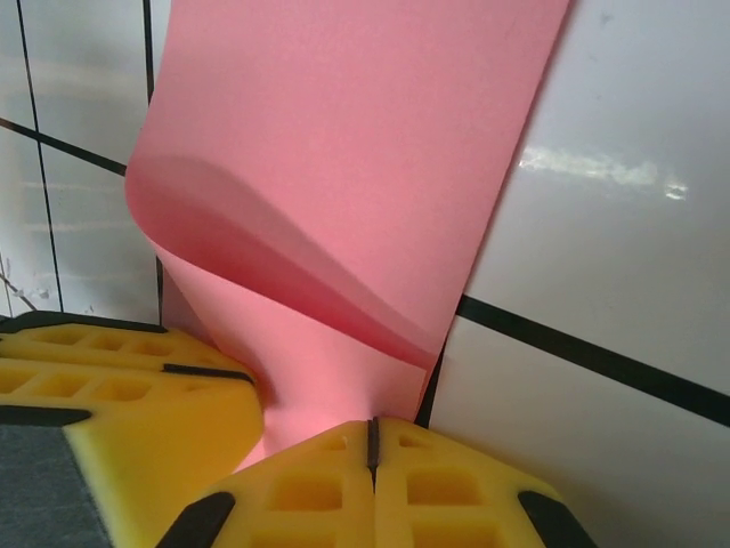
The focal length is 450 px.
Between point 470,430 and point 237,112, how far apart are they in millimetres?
85

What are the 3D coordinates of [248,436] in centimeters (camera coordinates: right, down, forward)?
(-2.8, 3.8, 10.8)

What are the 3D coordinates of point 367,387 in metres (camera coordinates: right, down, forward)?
(0.001, 0.023, 0.094)

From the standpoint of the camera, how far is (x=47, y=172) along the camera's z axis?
193 mm

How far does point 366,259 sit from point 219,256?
0.050m

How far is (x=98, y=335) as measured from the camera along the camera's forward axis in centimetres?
12.3

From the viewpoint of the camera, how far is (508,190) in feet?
0.221

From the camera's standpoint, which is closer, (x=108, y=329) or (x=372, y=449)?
(x=372, y=449)

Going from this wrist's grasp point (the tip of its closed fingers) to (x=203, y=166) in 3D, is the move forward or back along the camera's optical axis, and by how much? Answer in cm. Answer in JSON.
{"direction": "forward", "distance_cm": 2.3}

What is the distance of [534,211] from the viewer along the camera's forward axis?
6.6 centimetres

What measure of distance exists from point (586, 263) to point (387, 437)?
44 mm

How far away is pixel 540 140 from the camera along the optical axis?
63 mm

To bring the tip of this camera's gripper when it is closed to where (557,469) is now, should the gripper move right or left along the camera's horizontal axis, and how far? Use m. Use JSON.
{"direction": "right", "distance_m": 0.029}

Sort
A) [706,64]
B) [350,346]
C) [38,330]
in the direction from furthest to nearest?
[38,330]
[350,346]
[706,64]

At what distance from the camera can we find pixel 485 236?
0.071 meters

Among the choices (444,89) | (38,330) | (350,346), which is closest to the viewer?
(444,89)

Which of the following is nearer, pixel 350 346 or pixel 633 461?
pixel 633 461

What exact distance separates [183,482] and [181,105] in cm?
9.1

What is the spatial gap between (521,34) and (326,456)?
0.070 meters

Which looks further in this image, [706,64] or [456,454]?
[456,454]

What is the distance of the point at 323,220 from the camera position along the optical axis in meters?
0.093

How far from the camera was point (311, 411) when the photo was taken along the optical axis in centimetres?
10.7

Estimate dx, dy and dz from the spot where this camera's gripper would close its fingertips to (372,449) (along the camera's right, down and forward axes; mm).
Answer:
(-1, -6, -17)

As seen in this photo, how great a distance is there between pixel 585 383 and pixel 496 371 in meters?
0.014

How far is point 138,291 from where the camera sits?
0.521 feet

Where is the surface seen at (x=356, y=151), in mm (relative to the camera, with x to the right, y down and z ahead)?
(-2, -24, 84)

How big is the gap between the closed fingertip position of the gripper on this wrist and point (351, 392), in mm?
12
